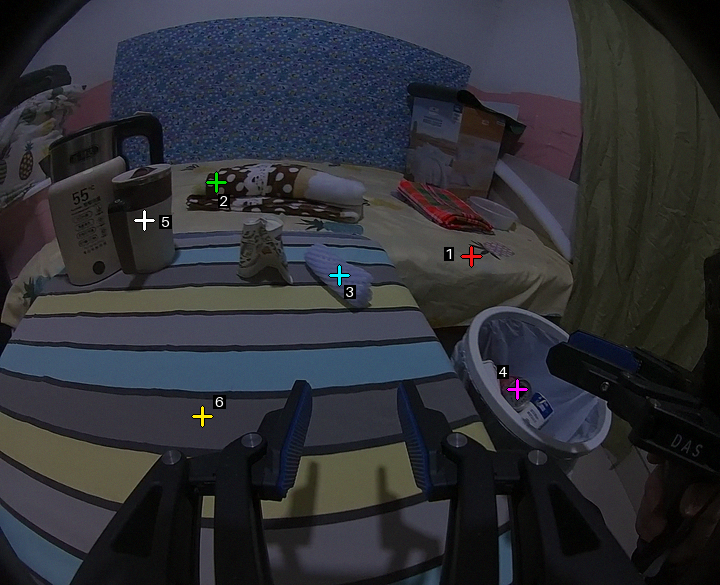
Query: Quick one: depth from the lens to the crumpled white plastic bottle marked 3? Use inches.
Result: 12.1
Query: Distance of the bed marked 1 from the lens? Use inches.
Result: 27.1
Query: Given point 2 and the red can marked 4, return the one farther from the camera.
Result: point 2
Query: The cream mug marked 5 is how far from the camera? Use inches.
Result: 9.7
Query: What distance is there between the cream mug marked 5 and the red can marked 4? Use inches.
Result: 21.0
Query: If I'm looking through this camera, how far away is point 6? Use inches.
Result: 6.9
